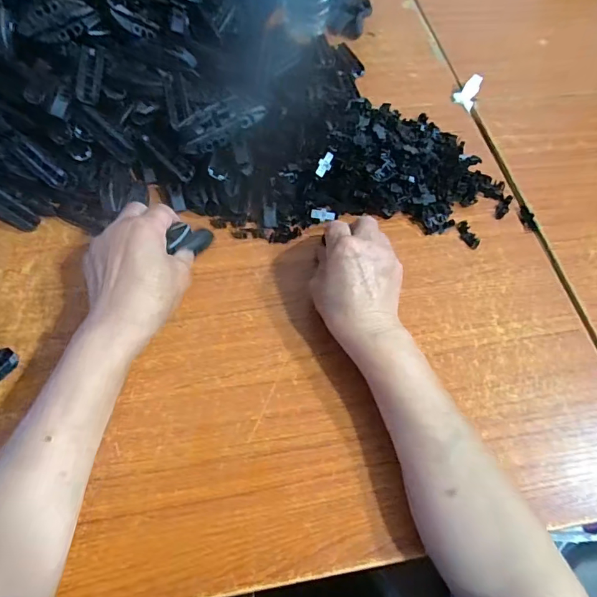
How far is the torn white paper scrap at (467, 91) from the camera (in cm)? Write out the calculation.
Edge pixels: (478, 74), (459, 105)
Physical span ≈ 4.9 cm
Span in pixels = √((478 - 459)² + (105 - 74)²) = 36 px
Focal length ≈ 440 px
Distance from the camera = focal length · physical span / span in pixels = 440 · 4.9 / 36 = 59.9 cm
